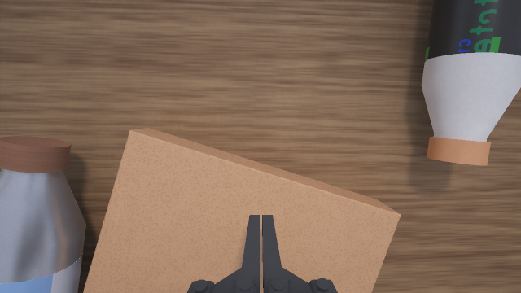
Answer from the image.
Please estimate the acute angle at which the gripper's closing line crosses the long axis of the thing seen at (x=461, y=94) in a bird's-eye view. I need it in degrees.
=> 84
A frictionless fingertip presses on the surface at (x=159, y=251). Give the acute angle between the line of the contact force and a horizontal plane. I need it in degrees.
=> 90
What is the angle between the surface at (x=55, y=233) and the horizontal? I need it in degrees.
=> 64
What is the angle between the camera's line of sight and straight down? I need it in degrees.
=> 7
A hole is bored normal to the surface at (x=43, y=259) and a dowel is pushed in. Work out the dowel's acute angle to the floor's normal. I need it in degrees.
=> 49
